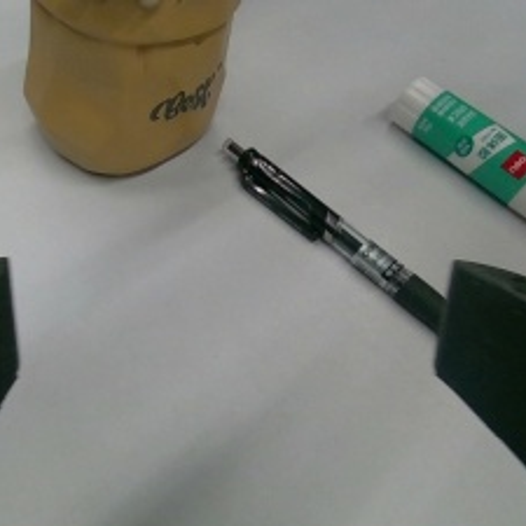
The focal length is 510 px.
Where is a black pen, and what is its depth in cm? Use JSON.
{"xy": [272, 185], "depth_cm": 21.3}
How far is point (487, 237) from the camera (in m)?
0.224
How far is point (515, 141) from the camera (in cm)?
22.5
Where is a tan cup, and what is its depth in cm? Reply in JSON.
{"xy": [127, 54], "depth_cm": 16.9}
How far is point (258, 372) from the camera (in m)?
0.172
